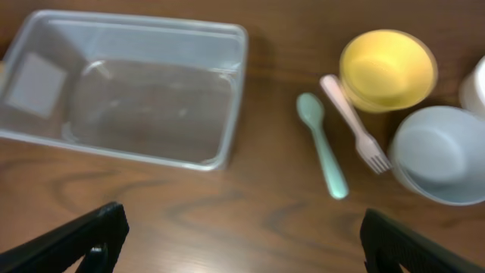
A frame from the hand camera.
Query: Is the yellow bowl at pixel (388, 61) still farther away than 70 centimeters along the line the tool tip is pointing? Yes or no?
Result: no
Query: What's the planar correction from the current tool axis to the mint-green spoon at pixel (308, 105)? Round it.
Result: 10 centimeters right, 4 centimeters down
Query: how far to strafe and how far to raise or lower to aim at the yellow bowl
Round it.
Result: 22 centimeters right, 2 centimeters up
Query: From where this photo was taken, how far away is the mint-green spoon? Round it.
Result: 37 centimeters
